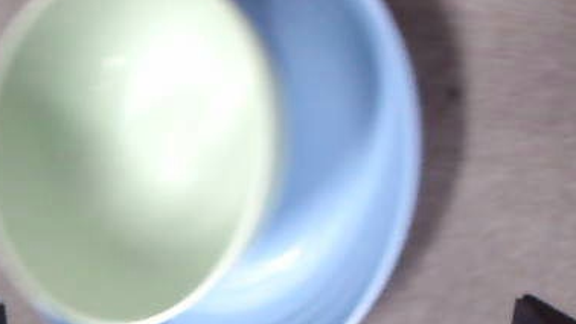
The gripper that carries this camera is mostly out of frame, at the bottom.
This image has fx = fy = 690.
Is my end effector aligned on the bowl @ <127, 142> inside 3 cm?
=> Nope
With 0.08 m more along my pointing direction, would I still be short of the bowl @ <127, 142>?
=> Yep
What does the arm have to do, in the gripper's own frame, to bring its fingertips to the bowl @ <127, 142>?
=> Left by 6.1 cm / down by 3.6 cm / forward by 18.9 cm
